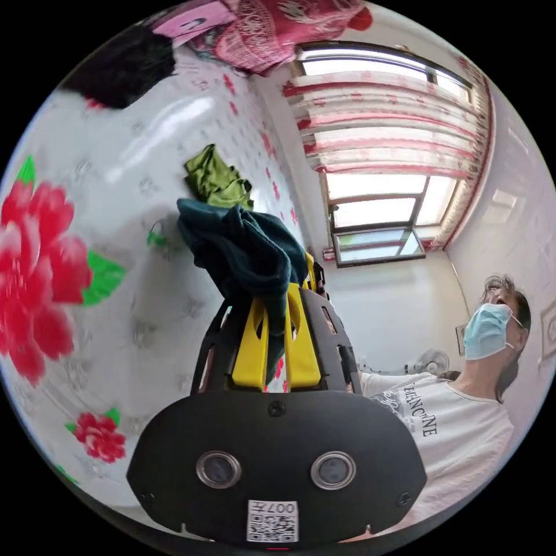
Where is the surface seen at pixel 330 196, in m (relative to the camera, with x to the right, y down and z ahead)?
(0.670, -1.131, 1.912)

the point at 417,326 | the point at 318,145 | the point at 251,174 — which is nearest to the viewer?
the point at 251,174

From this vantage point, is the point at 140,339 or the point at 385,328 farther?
the point at 385,328

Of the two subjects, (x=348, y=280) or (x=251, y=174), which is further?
(x=348, y=280)

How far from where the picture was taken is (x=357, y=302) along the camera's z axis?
7.336ft

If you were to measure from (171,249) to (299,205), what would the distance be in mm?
1780

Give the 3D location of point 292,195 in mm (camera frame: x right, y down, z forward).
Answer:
(125, -902, 1546)

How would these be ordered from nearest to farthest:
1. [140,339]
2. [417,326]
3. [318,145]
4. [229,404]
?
[229,404]
[140,339]
[318,145]
[417,326]

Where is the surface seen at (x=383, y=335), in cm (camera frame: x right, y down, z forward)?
(141.7, 73.0, 190.4)

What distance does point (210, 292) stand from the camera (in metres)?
0.35

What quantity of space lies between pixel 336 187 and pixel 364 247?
1.13 metres

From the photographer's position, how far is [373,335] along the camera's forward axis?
6.444 feet

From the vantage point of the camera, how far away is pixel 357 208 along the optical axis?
81.22 inches

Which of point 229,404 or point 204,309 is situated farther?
point 204,309

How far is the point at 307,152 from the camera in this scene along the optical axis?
1.20 metres

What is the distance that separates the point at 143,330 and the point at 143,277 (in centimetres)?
8.1

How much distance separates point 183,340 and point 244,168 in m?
0.67

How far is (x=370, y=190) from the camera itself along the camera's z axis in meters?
1.76

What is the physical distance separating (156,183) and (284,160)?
4.783 feet

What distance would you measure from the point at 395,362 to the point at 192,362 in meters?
2.40

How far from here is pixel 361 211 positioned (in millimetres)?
2112

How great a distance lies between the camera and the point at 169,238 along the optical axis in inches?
9.79

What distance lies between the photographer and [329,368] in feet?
0.21
